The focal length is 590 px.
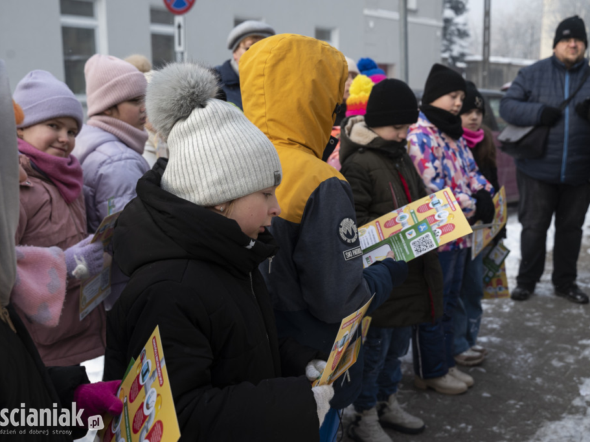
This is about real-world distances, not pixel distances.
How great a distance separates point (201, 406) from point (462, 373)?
2.81 meters

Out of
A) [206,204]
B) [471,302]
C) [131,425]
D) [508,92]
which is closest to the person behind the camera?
[131,425]

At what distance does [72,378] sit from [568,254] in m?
4.90

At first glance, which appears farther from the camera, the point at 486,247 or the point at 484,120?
the point at 484,120

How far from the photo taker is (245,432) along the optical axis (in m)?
1.32

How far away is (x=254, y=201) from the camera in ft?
5.22

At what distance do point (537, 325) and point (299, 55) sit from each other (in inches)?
141

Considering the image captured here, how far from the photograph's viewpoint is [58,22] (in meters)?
9.40

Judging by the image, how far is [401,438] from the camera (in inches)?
124

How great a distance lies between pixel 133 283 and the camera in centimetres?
142

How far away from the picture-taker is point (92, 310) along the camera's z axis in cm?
246

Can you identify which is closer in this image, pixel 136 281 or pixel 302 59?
pixel 136 281

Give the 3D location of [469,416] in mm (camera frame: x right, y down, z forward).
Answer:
(987, 1108, 3352)

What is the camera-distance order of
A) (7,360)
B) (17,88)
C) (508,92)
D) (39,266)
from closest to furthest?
(7,360), (39,266), (17,88), (508,92)

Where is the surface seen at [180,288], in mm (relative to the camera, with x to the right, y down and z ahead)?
(-266, 156, 1377)

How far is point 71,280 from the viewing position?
228 cm

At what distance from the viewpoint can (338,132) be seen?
14.2ft

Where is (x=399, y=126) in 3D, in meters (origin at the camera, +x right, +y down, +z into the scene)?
(0.53, -0.48, 3.02)

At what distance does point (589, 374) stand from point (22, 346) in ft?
12.0

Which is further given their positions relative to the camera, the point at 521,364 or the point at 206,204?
the point at 521,364

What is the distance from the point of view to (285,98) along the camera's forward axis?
204 centimetres

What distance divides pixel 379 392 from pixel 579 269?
12.8ft

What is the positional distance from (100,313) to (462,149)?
236 centimetres
